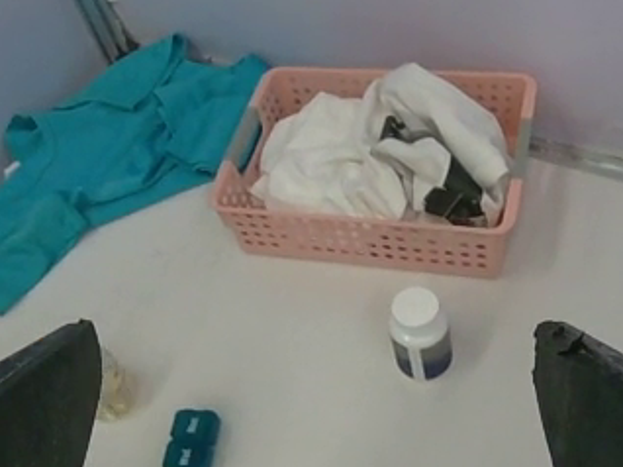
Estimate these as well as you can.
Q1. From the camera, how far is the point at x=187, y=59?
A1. Approximately 103.2 cm.

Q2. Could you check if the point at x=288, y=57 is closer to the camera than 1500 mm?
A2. Yes.

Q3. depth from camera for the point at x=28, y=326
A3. Approximately 80.6 cm.

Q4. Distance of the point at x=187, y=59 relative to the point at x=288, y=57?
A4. Approximately 15.5 cm.

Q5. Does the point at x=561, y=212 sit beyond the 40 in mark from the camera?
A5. No.

